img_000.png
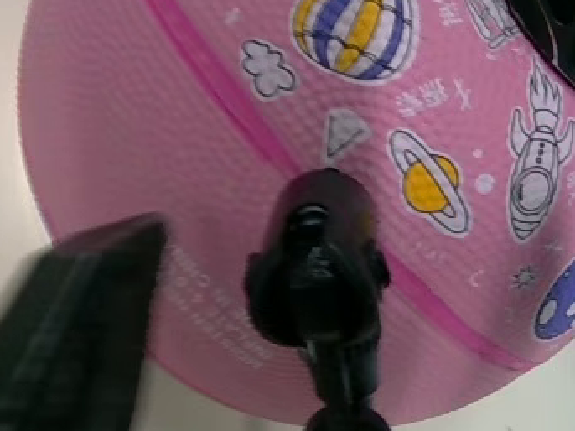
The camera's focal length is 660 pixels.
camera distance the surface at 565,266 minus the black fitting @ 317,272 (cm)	4.0
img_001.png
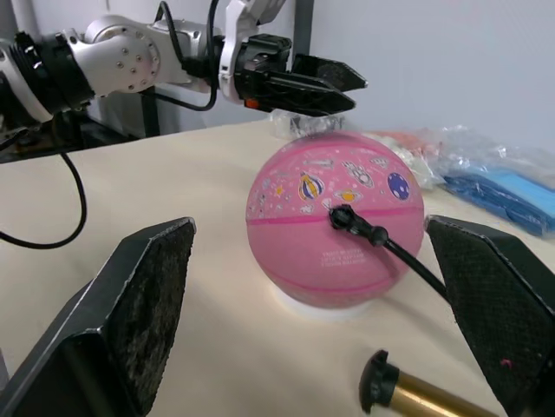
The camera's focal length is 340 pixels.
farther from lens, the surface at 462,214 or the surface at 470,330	surface at 462,214
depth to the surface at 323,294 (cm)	29.0
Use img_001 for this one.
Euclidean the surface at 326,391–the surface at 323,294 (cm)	7.4
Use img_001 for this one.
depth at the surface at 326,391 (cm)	25.6
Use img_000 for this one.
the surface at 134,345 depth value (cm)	8.6
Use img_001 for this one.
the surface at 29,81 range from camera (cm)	25.6
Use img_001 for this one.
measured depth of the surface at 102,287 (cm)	6.1
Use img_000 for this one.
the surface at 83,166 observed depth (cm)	12.6
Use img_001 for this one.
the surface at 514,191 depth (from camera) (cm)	51.7
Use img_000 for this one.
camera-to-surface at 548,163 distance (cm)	10.9
